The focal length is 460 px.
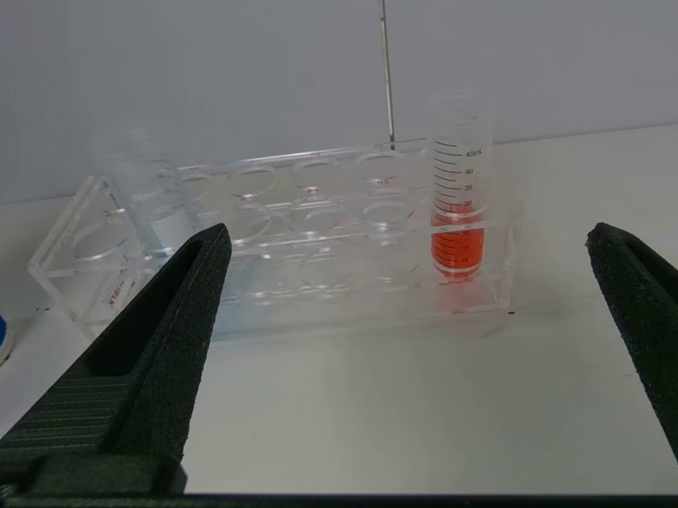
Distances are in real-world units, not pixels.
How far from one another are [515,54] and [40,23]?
0.34 m

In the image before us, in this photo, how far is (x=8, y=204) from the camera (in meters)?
0.43

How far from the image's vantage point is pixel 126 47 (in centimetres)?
33.3

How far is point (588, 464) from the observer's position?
199 mm

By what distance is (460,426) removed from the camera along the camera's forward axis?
222 millimetres

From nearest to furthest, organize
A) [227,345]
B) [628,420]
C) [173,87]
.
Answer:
[628,420], [227,345], [173,87]

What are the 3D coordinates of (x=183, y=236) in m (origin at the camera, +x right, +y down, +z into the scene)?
(-0.075, -0.009, 0.227)

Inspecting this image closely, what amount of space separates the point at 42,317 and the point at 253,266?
0.16m

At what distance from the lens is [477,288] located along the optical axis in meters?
0.28

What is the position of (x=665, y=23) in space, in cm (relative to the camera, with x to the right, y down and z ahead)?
(24.3, -17.2, 31.8)

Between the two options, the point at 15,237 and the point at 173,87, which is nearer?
the point at 173,87

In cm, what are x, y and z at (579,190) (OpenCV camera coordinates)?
(18.7, -4.9, 33.9)

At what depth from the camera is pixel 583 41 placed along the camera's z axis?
32.7 centimetres

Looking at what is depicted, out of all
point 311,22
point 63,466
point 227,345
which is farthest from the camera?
point 311,22

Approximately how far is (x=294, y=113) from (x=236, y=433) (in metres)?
0.24

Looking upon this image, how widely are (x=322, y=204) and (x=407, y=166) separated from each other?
3.75 inches

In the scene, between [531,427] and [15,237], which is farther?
[15,237]

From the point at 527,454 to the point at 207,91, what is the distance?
1.064 feet

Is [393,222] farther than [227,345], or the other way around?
[393,222]

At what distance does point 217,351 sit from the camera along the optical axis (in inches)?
11.03

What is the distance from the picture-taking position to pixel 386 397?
24.0 cm

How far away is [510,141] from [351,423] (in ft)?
0.92

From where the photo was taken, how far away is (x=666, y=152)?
0.36 meters
